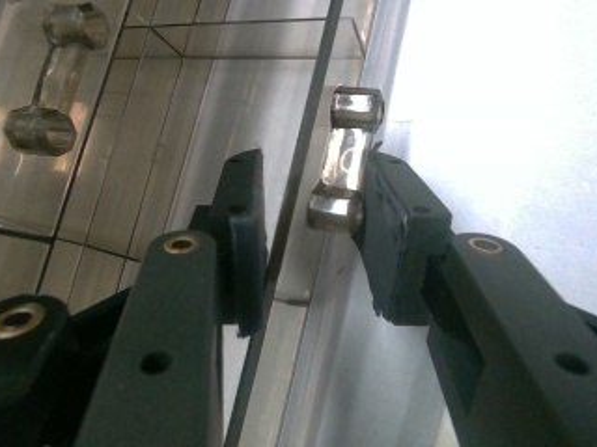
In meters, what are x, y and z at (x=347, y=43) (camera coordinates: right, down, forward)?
(0.014, -0.051, 0.116)

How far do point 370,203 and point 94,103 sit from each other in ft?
0.238

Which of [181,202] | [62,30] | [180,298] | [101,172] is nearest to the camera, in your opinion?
[180,298]

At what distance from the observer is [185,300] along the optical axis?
6.0 centimetres

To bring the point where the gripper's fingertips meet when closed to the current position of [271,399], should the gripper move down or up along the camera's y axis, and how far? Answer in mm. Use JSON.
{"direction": "down", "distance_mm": 53}

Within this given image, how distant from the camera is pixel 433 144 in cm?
10.9

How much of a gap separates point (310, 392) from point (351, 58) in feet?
0.304

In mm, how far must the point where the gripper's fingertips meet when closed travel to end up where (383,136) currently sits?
31

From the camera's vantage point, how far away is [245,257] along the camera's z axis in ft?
0.255

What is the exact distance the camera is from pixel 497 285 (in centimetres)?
6.5

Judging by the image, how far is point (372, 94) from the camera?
9.8 centimetres

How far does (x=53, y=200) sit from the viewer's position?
0.096 meters

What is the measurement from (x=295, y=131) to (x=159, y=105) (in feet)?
0.138

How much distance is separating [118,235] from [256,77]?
0.067 meters

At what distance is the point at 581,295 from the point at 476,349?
43mm

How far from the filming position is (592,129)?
0.319 feet

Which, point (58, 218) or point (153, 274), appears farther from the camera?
point (58, 218)

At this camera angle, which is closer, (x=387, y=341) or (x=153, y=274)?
(x=153, y=274)

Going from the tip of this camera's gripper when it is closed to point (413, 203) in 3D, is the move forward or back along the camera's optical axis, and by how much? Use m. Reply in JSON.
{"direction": "back", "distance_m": 0.030}

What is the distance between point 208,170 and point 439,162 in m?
0.071

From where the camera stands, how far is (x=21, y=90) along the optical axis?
0.276 feet

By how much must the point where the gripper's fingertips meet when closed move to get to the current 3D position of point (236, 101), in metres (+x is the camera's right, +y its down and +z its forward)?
(-0.021, -0.036, 0.026)

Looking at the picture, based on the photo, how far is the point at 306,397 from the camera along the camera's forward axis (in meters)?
0.107

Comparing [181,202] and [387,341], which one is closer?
[387,341]

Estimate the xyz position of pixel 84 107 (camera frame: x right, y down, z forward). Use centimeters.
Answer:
(-5.2, -2.8, 9.6)

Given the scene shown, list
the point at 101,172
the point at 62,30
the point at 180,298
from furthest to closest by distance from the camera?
the point at 101,172 → the point at 62,30 → the point at 180,298

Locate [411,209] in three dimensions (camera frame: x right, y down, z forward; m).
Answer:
(0.021, -0.003, 0.076)
